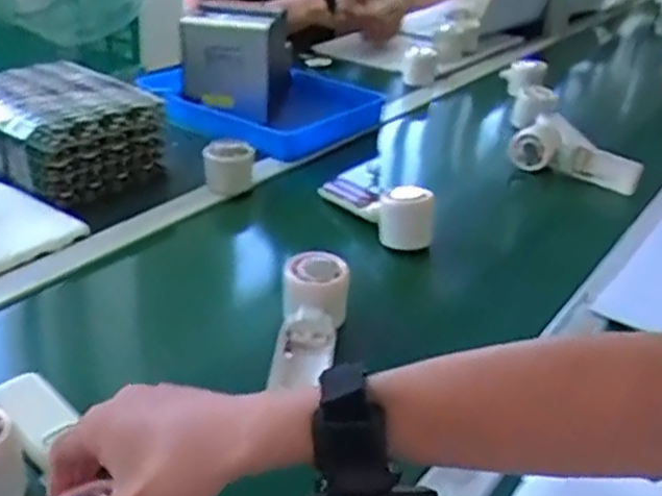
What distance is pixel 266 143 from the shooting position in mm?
1011

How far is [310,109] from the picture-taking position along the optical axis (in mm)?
1233

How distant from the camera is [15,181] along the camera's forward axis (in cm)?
85.2

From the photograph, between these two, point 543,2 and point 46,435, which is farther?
point 543,2

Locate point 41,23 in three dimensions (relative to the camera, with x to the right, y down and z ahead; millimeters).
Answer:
(-812, -630, 2101)

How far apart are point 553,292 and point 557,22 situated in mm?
1080

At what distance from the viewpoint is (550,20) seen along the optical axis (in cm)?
199.9

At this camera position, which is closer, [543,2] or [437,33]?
[437,33]

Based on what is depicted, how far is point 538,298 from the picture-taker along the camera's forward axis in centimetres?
117.5

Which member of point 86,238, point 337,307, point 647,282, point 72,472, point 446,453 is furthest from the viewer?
point 647,282

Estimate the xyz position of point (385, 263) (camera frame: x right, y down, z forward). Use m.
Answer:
(0.060, 0.017, 0.828)

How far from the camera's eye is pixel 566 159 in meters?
1.04

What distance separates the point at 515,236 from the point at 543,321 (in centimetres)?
17.3

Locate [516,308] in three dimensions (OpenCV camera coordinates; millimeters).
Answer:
(300, 99, 1217)

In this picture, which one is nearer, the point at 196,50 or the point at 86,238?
the point at 86,238

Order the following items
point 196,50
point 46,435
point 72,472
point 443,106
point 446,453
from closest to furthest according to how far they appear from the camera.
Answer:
1. point 446,453
2. point 72,472
3. point 46,435
4. point 196,50
5. point 443,106

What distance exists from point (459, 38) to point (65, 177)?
2.931 feet

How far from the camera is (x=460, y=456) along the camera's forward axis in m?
0.37

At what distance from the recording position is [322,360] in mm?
615

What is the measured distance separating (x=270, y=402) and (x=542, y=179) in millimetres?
736

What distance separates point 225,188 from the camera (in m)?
0.91

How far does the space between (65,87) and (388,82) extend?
690 mm

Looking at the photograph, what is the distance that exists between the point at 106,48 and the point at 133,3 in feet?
0.56
